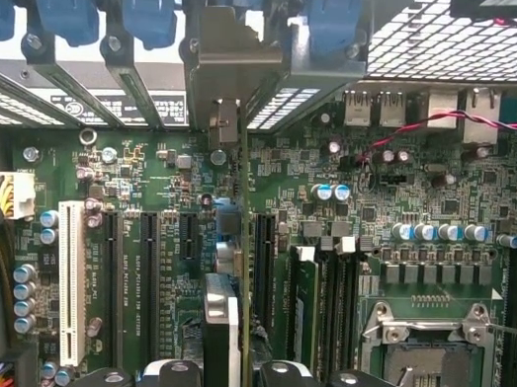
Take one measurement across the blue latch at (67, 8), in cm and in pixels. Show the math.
Actual span ≈ 1.2 cm
Edges: (40, 14), (95, 3)
Apparent span = √((95 - 40)² + (14 - 3)²) = 56 px
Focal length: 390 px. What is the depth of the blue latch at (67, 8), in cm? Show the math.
Depth = focal length · actual span / apparent span = 390 · 1.2 / 56 = 8.4 cm
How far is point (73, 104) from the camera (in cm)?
16.5
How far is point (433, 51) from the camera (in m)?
0.138
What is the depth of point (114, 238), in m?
0.209
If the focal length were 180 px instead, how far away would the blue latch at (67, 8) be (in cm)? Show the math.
Depth = focal length · actual span / apparent span = 180 · 1.2 / 56 = 3.9 cm
